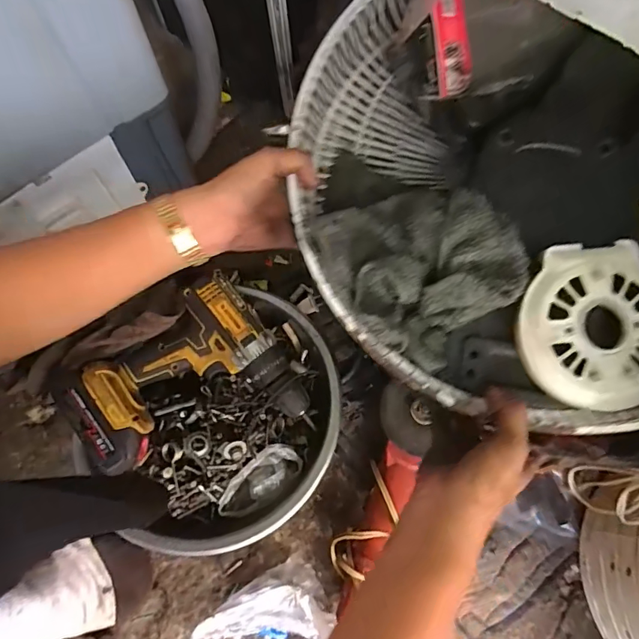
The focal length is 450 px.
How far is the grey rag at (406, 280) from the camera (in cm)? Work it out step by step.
Edge pixels: (315, 219), (447, 364)
Physical span ≈ 15.3 cm
Span in pixels = √((447 - 315)² + (364 - 219)²) = 196 px
Distance = focal length · physical span / span in pixels = 450 · 15.3 / 196 = 35.1 cm
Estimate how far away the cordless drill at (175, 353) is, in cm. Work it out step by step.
Edge pixels: (81, 441), (272, 335)
Physical span ≈ 24.3 cm
Span in pixels = √((272 - 81)² + (441 - 335)²) = 218 px
Distance = focal length · physical span / span in pixels = 450 · 24.3 / 218 = 50.2 cm
